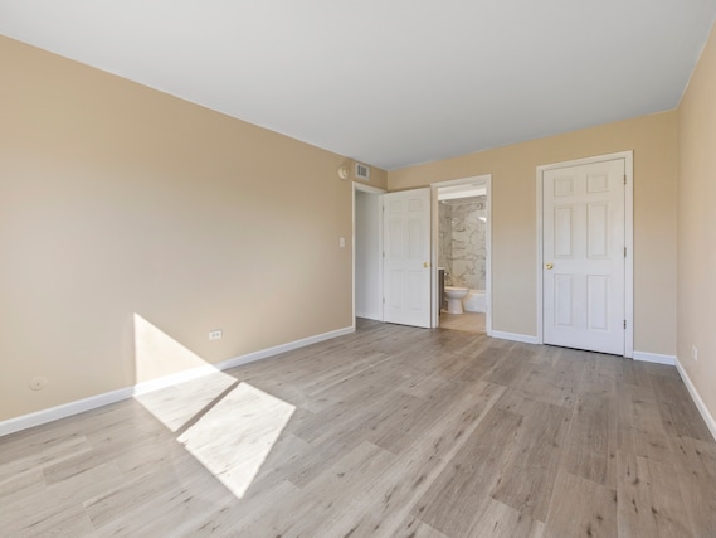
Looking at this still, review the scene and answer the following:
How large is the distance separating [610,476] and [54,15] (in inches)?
155

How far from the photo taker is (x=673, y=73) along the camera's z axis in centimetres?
259

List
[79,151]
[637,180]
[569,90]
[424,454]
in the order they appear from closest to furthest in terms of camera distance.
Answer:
[424,454]
[79,151]
[569,90]
[637,180]

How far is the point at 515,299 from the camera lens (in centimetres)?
413

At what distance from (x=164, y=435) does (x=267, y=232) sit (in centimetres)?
210

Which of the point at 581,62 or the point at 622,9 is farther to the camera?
the point at 581,62

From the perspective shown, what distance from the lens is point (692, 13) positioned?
1944mm

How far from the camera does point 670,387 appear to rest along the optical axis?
274 cm

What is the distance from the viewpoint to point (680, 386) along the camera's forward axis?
2757 millimetres

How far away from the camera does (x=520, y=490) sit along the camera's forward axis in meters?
1.54

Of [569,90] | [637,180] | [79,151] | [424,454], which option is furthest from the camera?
[637,180]

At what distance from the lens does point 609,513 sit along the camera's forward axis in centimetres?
141

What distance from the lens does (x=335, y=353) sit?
11.7ft

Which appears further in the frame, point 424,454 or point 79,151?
point 79,151

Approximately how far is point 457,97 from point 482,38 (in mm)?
772

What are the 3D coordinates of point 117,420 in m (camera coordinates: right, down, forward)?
(-1.65, 1.03, 2.08)

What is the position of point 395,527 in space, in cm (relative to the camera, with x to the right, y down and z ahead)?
(15, 106, 131)

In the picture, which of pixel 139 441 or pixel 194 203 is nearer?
pixel 139 441

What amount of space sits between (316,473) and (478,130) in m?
3.62

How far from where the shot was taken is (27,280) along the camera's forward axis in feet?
6.40

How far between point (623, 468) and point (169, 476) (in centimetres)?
233

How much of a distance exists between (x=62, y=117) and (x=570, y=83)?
3.87 metres

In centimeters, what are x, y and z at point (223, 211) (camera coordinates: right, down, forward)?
(-133, -57, 301)
